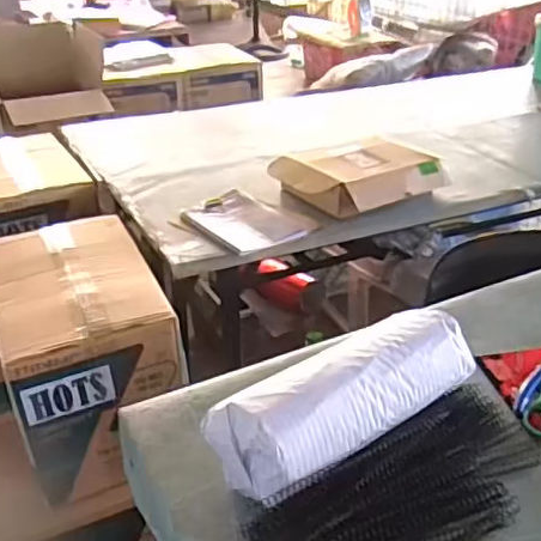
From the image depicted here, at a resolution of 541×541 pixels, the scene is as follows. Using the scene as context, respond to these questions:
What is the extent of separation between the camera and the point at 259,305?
193.2cm

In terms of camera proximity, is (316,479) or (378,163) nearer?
(316,479)

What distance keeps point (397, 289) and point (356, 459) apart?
3.873ft

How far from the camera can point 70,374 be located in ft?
3.437

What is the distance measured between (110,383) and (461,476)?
25.02 inches

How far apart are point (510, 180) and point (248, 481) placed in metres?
1.230

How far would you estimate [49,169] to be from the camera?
1749 mm

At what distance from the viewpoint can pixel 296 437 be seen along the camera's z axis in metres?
0.552

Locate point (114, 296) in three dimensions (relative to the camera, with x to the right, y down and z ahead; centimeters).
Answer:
(-25.9, 4.3, 113.8)

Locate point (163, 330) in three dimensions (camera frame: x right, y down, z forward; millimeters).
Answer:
(-171, 97, 1093)

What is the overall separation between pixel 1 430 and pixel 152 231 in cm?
47.3

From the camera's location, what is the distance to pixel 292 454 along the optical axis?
1.802 feet

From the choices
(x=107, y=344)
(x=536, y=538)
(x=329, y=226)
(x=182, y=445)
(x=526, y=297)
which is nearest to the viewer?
(x=536, y=538)

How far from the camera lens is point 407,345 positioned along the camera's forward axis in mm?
636

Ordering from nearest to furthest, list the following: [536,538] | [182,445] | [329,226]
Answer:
[536,538] → [182,445] → [329,226]

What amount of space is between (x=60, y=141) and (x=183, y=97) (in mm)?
1068

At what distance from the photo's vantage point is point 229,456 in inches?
23.10

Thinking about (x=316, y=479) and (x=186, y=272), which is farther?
(x=186, y=272)

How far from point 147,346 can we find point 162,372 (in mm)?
64

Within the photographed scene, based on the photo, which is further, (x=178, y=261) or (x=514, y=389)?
(x=178, y=261)

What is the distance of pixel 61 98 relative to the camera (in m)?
2.665

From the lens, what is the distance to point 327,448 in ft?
1.869

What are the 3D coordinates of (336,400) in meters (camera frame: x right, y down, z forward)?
(0.056, 0.110, 0.578)
